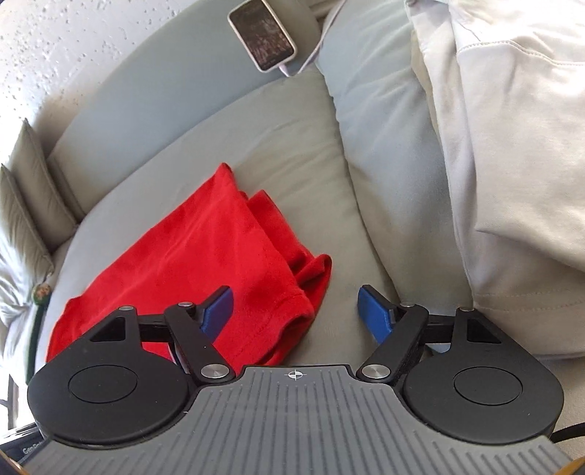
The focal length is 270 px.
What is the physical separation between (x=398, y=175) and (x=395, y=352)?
13.8 cm

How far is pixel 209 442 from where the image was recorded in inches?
1.42

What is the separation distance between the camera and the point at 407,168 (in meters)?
0.171

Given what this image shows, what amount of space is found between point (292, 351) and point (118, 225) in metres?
0.440

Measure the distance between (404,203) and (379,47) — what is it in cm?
19.3

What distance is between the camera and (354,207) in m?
0.221

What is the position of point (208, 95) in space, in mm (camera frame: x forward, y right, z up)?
(498, -190, 283)

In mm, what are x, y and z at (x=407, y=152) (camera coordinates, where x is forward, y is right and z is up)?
(174, 75, 54)

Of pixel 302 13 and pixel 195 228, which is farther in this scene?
pixel 302 13

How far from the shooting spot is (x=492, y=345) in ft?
0.198

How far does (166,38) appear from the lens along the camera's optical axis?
434 millimetres

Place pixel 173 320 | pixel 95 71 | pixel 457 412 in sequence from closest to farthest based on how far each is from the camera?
pixel 457 412, pixel 173 320, pixel 95 71

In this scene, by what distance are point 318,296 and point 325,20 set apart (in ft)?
1.665

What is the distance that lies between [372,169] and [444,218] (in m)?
0.085

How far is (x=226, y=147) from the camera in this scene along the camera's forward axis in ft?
1.252

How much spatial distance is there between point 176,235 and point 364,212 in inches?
8.56

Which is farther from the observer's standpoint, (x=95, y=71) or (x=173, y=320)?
(x=95, y=71)

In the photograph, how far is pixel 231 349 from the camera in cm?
15.4

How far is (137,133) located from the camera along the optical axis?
0.554 m

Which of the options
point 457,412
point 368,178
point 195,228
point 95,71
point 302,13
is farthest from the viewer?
point 95,71

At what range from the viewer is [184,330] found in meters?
0.077

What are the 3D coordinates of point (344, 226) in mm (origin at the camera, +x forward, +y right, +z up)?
(211, 35, 3)

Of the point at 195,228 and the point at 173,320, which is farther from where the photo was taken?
the point at 195,228
